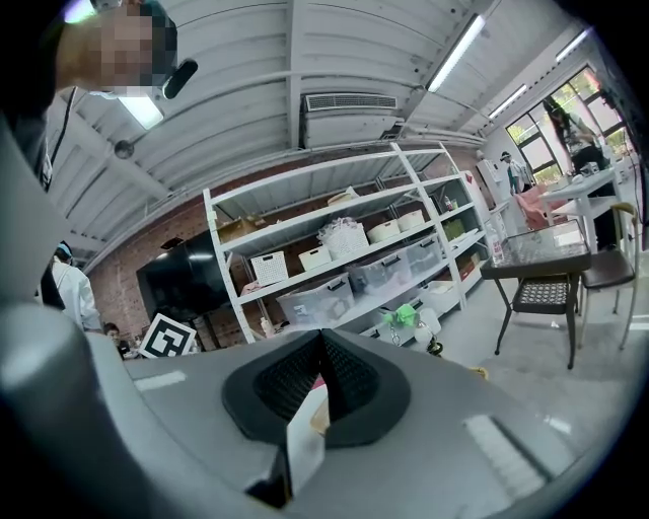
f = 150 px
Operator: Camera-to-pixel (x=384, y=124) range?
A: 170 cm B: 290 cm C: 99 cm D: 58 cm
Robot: A
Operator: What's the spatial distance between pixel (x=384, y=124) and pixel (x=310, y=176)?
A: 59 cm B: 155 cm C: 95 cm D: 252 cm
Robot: B
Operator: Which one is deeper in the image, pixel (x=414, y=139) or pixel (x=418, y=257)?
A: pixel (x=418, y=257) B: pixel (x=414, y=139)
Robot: B
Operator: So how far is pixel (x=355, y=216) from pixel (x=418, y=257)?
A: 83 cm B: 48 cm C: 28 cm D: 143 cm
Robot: A
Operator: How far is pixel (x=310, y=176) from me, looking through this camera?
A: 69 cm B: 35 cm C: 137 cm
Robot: C
